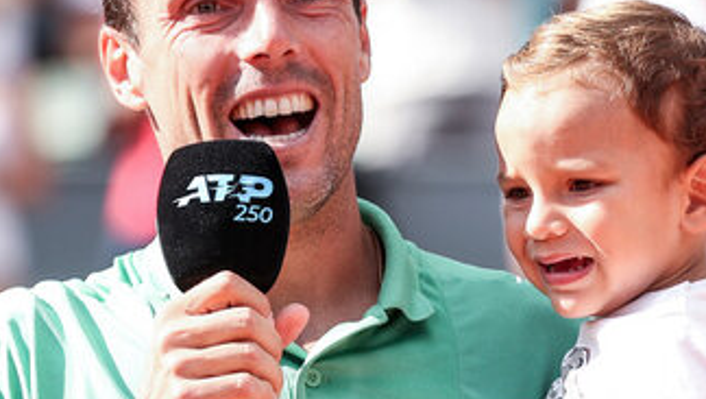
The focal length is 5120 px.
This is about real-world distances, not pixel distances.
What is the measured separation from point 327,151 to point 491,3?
1176cm

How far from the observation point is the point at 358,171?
16.6m

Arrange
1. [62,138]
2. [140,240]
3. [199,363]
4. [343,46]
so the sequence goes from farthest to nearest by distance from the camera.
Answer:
1. [62,138]
2. [140,240]
3. [343,46]
4. [199,363]

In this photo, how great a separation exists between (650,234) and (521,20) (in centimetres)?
1211

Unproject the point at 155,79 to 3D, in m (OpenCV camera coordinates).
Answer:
(-0.25, -0.15, 6.63)

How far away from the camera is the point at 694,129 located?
6.28m

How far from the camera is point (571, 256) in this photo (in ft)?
20.5

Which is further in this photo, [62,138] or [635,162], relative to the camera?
[62,138]

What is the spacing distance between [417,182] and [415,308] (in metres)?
11.1

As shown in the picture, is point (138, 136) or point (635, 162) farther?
point (138, 136)

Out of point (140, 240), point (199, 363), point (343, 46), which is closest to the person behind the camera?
point (199, 363)

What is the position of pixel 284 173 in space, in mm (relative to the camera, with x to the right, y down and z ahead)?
(-85, -32, 6359)

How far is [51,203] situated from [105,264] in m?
0.84

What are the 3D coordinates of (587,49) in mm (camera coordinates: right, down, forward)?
(284, -183, 6213)

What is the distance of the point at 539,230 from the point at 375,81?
38.1ft

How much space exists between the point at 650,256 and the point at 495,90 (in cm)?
1203

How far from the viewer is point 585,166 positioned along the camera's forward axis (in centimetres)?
618

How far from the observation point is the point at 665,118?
6.23m

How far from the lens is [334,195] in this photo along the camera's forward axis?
6651 mm

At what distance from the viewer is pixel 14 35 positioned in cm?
1905

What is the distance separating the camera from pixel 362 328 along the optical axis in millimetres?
6355

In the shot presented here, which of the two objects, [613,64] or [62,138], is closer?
[613,64]

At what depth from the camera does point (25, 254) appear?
18462 millimetres
